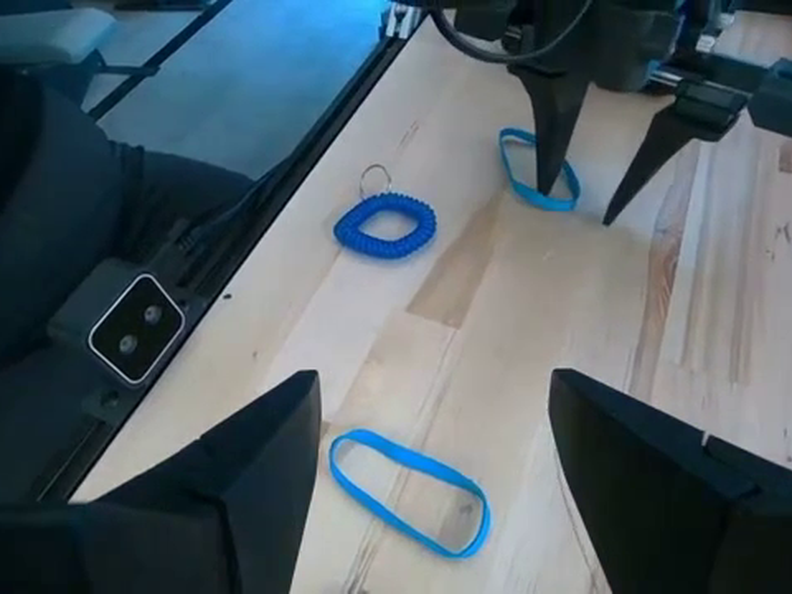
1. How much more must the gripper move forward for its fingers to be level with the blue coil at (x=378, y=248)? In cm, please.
19.5 centimeters
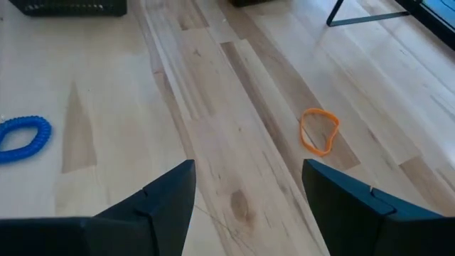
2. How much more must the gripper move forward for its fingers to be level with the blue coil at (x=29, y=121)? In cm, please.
12.1 centimeters
